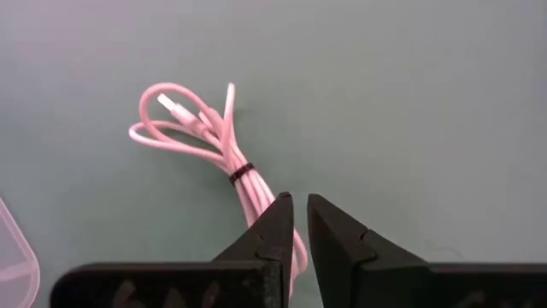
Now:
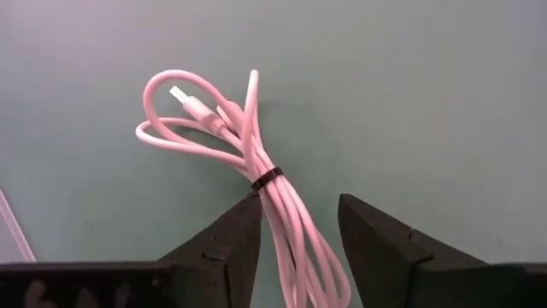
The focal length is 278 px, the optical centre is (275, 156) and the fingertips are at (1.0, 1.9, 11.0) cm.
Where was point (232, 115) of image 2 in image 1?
[213, 120]
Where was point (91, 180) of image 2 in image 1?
[86, 176]
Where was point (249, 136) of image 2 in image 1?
[227, 138]
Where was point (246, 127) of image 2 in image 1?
[225, 130]
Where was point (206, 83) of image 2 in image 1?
[191, 94]
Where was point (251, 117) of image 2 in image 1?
[229, 123]
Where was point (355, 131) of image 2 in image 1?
[313, 133]
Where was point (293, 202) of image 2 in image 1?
[264, 191]
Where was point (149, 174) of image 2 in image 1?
[138, 171]
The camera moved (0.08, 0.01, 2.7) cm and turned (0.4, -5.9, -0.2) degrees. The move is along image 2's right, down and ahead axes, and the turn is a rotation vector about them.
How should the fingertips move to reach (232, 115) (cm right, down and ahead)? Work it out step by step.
Match in image 1: (213, 120)
Lens distortion: small, but there's too little parallax to triangulate reliably
Depth by eye ≈ 11.1 cm
Right of the camera = (x − centre x) × depth / focal length = (232 − 275) × 11.1 / 278 = -1.7 cm
Down from the camera = (y − centre y) × depth / focal length = (115 − 156) × 11.1 / 278 = -1.6 cm
From the fingertips = (right, down, depth) − fingertips = (-1.7, -1.6, 11.1) − (1.0, 1.9, 11.0) = (-2.7, -3.5, 0.1) cm
Between the fingers? no
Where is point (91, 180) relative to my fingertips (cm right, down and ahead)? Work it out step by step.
Match in image 1: (86, 176)
Lens distortion: small
Corrected for the turn = (86, 176) rotated by (-0.4, 5.9, 0.2) degrees = (125, 176)
Shift in x = 125 − 91 = 34 px
Pixels from centre = 125 − 275 = -150 px
Depth = (focal length × move right − pixels from centre × move ahead) / shift = (278 × 0.08 − (-150) × 2.7) / 34 = (22.24 − (-405)) / 34 = 427.24 / 34 = 12.6 cm
Right of the camera ≈ -8.5 cm
Down from the camera ≈ 1.1 cm
From the fingertips = (right, down, depth) − fingertips = (-8.5, 1.1, 12.6) − (1.0, 1.9, 11.0) = (-9.5, -0.8, 1.6) cm
Between the fingers? no
